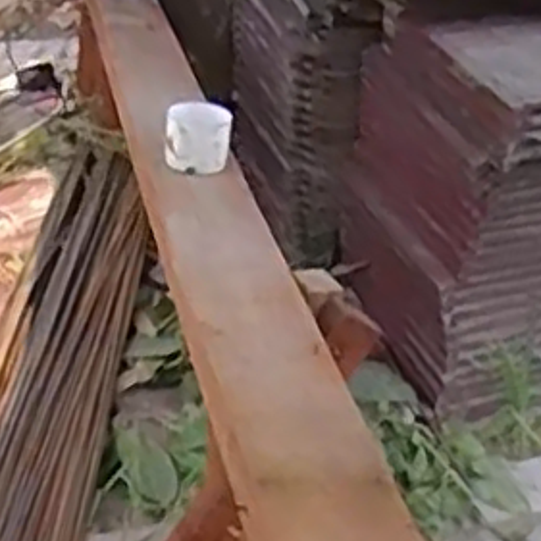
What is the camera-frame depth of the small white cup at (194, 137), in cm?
141.6
